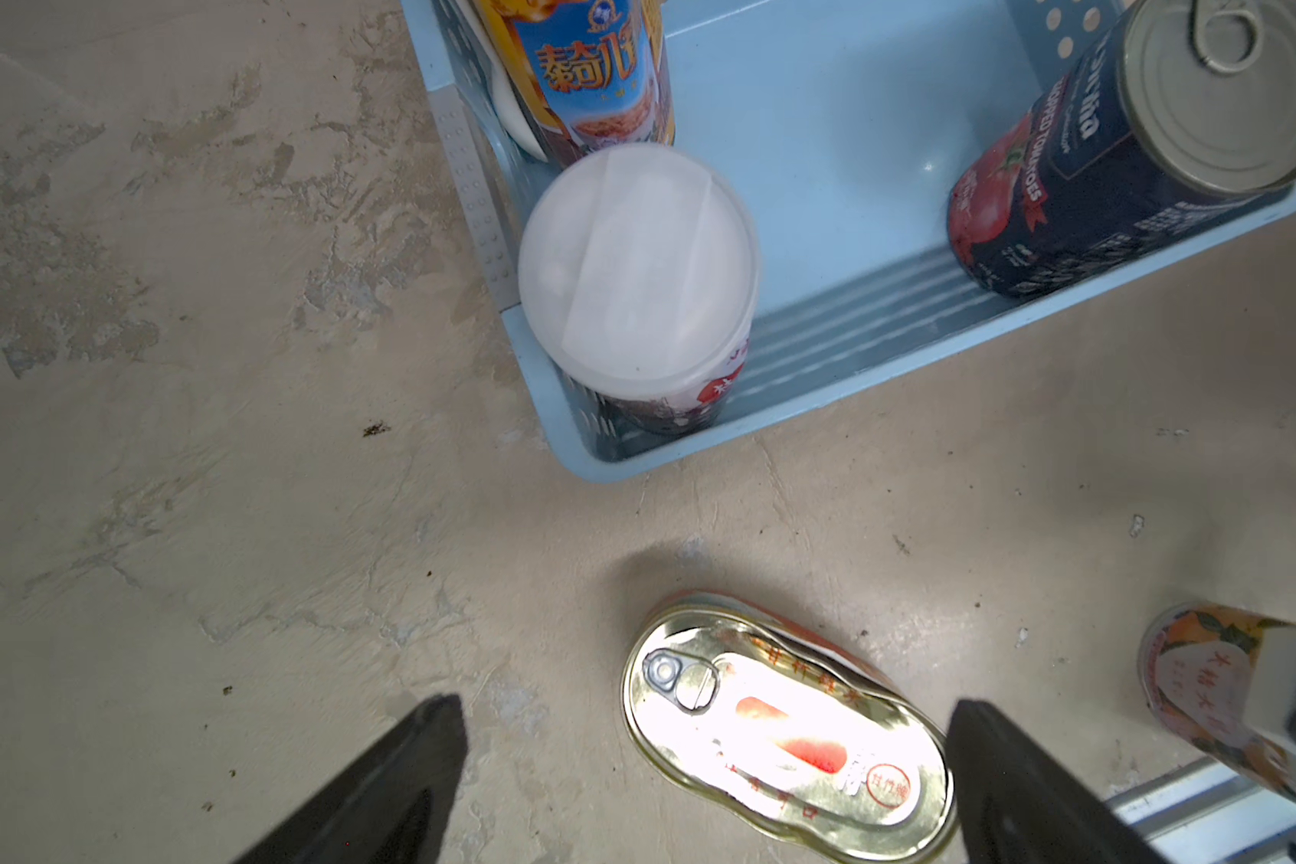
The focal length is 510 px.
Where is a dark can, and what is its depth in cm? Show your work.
Location: (1192, 113)
Endpoints: (1096, 42), (1194, 230)
Size in the image = sqrt((1194 - 1096)^2 + (230 - 42)^2) = 212 px
Actual size ≈ 6.6 cm
Distance from the camera = focal length * actual size / size in the image = 510 * 6.6 / 212 = 15.9 cm
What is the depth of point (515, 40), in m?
0.17
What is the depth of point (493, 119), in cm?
21.4
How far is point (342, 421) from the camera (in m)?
0.25
